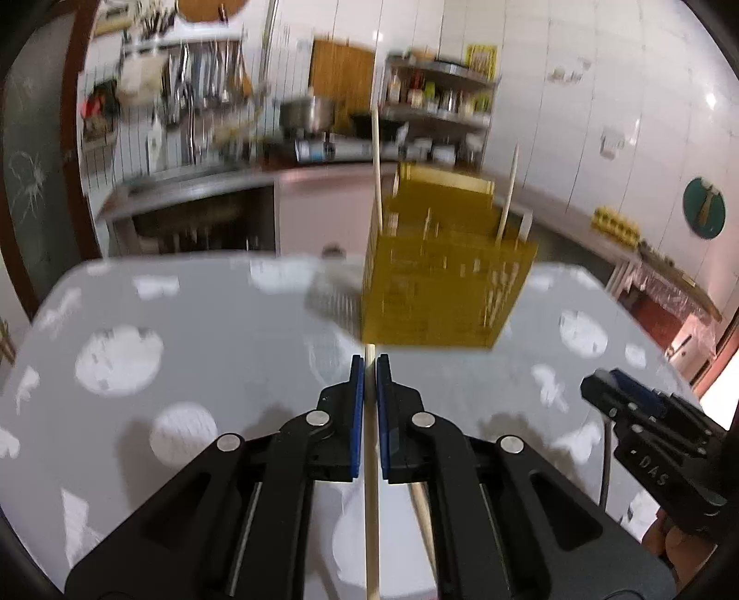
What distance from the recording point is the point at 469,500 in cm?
4.3

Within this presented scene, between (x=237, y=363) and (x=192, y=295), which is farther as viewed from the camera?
(x=192, y=295)

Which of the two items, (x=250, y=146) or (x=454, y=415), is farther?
(x=250, y=146)

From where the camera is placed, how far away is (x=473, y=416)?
22.7 cm

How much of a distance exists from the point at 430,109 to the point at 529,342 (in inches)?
66.80

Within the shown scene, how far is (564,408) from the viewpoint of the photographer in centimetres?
23.3

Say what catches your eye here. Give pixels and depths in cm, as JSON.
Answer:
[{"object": "grey patterned table", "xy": [185, 323], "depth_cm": 26.7}, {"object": "pale chopstick", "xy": [371, 508], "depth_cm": 8.7}, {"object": "yellow perforated utensil holder", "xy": [444, 277], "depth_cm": 24.4}]

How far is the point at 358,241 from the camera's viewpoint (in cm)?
137.5

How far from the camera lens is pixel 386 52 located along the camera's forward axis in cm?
134.8

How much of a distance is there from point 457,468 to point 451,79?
2.069 metres

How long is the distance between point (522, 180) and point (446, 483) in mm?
1956

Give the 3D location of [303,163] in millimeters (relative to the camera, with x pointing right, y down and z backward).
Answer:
(-249, -494, -984)

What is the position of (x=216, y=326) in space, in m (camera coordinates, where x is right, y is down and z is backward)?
(-0.163, 0.034, -0.273)

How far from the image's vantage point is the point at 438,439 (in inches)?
2.55

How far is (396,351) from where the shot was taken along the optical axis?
0.936 feet

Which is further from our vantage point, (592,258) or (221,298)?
(592,258)

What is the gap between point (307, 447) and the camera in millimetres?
63

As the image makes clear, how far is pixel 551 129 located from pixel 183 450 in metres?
2.019
